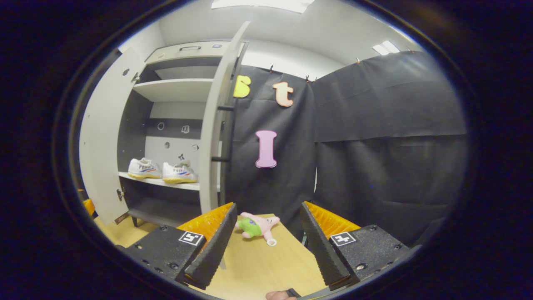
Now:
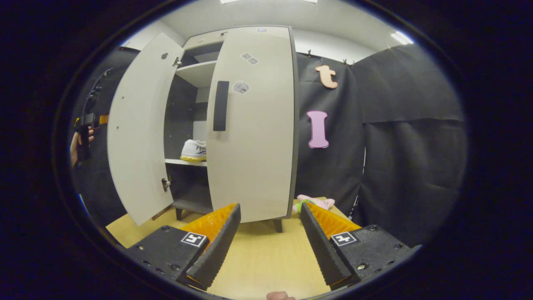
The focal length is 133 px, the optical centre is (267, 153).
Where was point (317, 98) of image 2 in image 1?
[269, 117]
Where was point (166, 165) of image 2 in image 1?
[120, 178]
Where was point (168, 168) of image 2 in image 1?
[122, 181]
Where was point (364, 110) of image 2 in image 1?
[318, 129]
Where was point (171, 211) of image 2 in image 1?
[128, 218]
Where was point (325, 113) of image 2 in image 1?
[275, 133]
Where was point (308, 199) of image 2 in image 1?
[251, 216]
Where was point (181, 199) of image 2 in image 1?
[135, 209]
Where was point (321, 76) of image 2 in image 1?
[277, 94]
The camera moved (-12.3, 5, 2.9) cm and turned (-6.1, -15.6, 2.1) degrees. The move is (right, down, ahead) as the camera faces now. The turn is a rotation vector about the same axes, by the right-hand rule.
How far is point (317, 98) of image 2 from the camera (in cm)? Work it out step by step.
In image 1: (269, 117)
Lens distortion: too large to triangulate
Depth ~ 88.9 cm
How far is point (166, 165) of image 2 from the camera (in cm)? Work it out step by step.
In image 1: (120, 178)
Lens distortion: too large to triangulate
Depth ~ 42.2 cm
